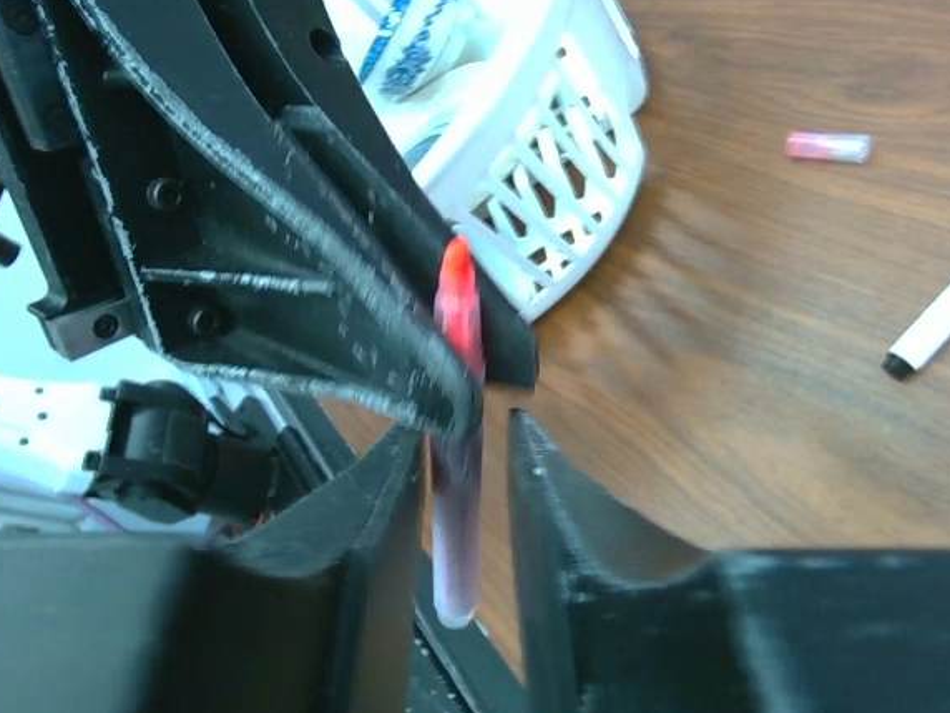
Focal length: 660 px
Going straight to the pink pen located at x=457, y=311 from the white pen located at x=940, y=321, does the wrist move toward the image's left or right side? left
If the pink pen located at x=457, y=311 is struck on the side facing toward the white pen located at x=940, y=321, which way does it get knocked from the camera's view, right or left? left
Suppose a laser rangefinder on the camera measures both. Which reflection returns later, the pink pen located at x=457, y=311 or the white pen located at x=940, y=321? the white pen
